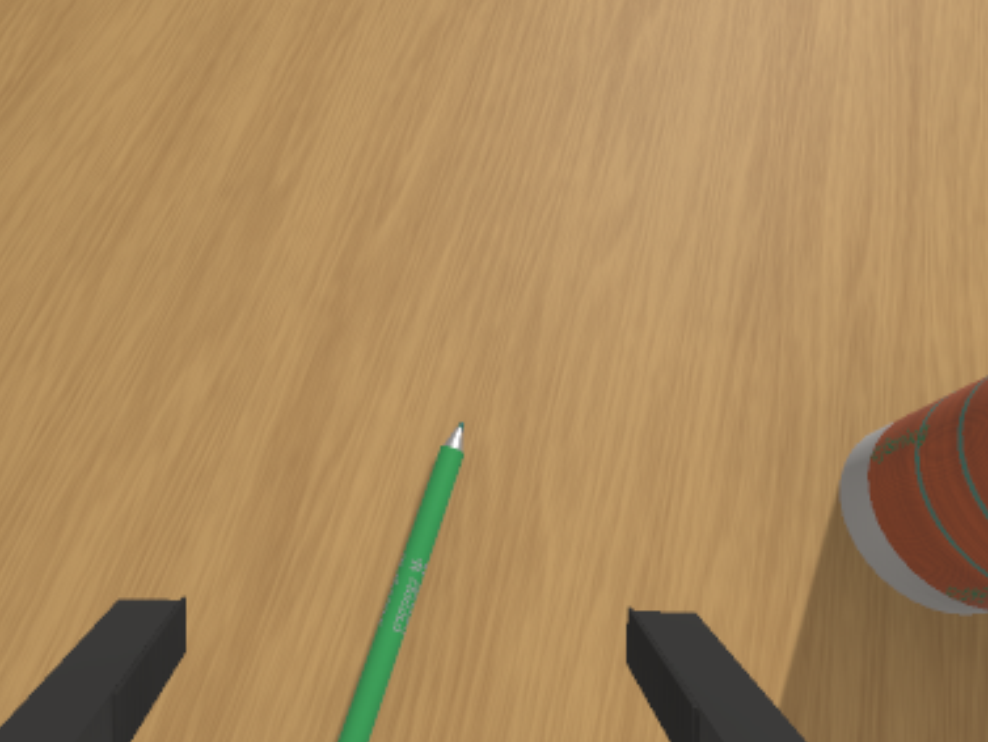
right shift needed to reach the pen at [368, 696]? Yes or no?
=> no
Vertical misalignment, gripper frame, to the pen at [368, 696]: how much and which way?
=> down: 1.7 in
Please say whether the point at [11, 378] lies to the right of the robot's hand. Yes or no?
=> no
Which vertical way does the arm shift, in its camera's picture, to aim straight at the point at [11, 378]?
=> up
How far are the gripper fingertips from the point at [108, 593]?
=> 4.5 in
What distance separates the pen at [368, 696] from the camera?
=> 7.7 in
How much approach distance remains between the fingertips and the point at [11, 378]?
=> 4.0 in
